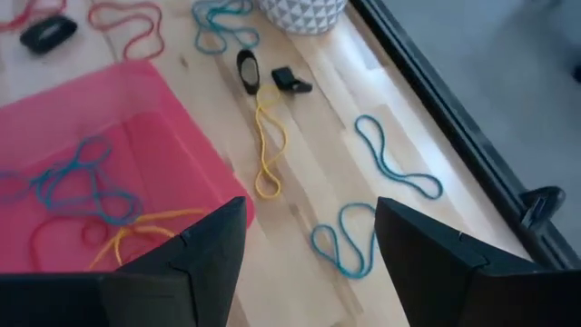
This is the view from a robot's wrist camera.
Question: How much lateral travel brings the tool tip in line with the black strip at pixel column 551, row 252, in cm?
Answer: Right 28.5cm

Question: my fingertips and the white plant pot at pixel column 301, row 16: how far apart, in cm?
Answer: 34.0cm

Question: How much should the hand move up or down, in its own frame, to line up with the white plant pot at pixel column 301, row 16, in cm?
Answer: Up 9.8cm

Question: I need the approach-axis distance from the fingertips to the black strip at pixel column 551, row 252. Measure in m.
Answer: 0.177m

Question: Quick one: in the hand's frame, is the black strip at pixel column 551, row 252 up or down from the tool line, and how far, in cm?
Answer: Down 15.5cm

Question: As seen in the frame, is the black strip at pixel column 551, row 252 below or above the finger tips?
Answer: Below

